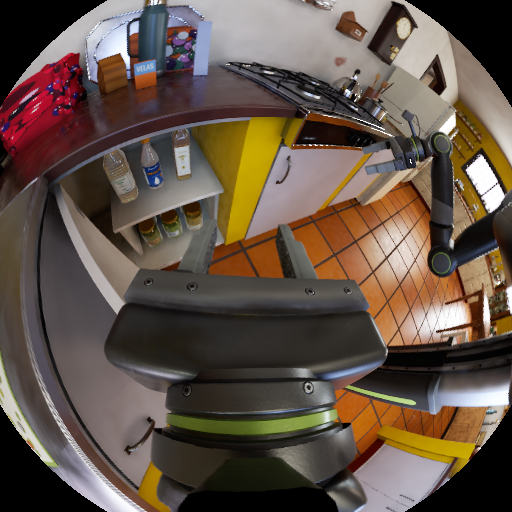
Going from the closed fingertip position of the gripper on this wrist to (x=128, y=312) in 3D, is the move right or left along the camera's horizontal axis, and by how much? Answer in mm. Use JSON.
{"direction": "left", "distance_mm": 40}

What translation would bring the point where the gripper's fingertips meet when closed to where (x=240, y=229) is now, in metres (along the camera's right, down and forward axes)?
(-0.070, -0.111, 0.728)

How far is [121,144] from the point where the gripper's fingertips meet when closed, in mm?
318

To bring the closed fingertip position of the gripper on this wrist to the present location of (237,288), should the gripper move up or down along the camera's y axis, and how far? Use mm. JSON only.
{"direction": "down", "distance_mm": 36}

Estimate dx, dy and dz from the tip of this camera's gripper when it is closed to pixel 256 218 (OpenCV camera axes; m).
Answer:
(0.011, -0.159, 0.692)

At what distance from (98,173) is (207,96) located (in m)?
0.824

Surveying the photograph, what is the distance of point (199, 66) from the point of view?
0.311 meters

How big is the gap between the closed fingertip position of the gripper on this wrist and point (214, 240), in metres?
0.032

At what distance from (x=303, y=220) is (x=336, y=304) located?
138.5 cm

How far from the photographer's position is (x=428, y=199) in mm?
2282

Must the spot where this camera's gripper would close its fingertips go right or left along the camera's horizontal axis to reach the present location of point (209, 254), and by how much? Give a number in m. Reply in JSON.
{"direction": "left", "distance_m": 0.025}

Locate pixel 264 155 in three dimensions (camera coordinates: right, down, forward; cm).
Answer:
(2.6, -30.2, 47.8)

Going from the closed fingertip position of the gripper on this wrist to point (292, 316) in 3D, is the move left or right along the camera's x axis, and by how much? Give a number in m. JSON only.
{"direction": "right", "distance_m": 0.022}

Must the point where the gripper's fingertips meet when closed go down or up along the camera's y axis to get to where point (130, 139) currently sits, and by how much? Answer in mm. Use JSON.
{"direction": "up", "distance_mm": 181}

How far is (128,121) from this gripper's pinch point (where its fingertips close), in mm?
301

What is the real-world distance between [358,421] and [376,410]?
0.226m

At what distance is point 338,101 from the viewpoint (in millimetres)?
424

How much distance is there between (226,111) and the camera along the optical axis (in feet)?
0.860

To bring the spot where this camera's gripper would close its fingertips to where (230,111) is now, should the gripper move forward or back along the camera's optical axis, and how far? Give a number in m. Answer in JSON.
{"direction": "forward", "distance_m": 0.104}

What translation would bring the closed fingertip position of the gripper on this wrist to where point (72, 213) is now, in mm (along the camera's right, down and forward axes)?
(-302, -49, 18)
